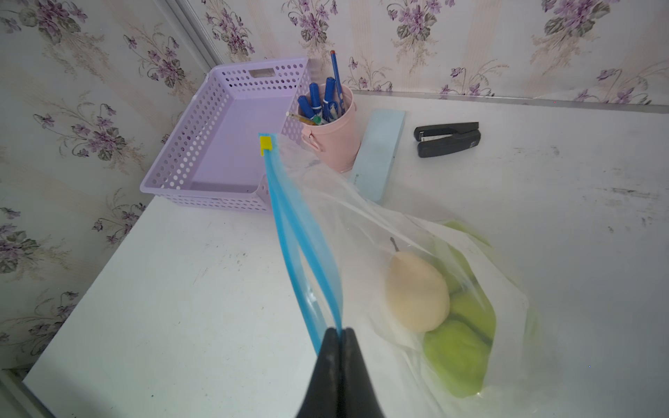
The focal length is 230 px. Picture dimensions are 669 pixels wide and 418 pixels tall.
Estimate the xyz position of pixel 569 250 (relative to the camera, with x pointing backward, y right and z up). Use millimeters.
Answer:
(-308, 308, -52)

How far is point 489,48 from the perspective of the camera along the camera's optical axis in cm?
43.9

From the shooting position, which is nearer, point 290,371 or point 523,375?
point 523,375

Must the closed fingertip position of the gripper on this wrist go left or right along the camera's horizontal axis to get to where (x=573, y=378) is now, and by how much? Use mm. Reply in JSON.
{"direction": "right", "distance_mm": 256}

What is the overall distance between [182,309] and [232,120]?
422 millimetres

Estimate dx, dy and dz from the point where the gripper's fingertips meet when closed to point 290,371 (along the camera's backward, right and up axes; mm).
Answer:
(-220, -62, -154)

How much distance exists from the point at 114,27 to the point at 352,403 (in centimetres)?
72.0

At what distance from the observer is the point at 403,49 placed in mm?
492

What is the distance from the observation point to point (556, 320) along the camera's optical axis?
0.278 metres

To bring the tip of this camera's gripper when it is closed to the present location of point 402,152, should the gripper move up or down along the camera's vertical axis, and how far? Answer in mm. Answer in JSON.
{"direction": "up", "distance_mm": 149}

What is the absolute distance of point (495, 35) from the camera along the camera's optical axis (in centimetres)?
42.4

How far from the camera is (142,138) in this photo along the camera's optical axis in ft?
1.796

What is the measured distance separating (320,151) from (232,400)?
0.364 m

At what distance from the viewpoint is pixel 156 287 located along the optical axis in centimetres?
42.3

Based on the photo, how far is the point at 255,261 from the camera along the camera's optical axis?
402mm

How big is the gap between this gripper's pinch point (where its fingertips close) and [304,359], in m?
0.267

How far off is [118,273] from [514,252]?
0.687m

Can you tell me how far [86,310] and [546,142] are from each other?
858 mm

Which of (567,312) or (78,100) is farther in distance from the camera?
(78,100)

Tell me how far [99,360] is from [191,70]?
62.4 cm

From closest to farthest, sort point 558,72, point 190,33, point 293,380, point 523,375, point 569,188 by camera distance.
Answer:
point 523,375 < point 293,380 < point 569,188 < point 558,72 < point 190,33

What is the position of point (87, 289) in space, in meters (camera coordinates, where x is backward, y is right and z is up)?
(-0.456, -0.483, -0.148)

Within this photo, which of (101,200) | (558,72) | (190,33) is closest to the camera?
(558,72)

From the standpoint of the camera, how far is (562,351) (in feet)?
0.868

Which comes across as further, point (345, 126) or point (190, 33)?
point (190, 33)

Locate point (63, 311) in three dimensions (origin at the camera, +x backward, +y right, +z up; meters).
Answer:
(-0.475, -0.551, -0.195)

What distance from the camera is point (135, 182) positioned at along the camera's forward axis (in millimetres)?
549
